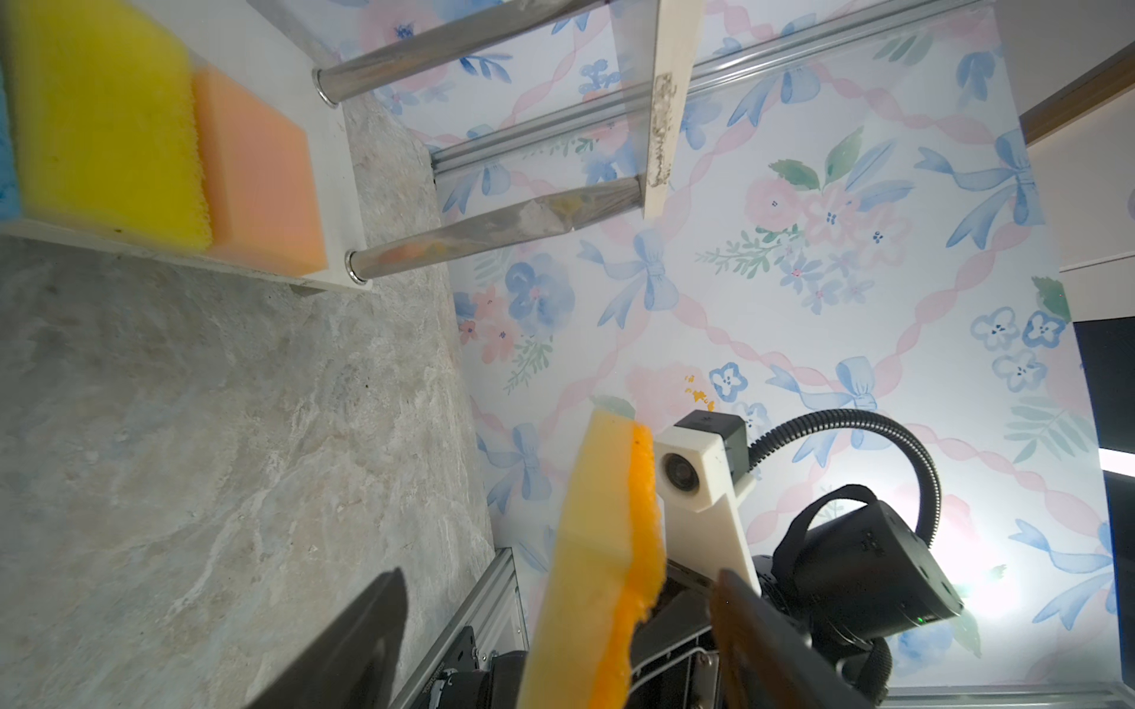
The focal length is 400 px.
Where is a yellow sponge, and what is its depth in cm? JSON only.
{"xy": [96, 70], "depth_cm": 18.7}
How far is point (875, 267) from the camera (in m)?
0.65
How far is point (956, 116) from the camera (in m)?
0.62
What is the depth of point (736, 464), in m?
0.20
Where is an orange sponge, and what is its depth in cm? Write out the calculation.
Location: (254, 146)
Edge pixels: (204, 175), (311, 167)
Apparent size = sqrt((311 - 204)^2 + (175 - 167)^2) = 107 px
Physical size ≈ 7.3 cm
Depth = focal length * physical size / apparent size = 400 * 7.3 / 107 = 27.3 cm
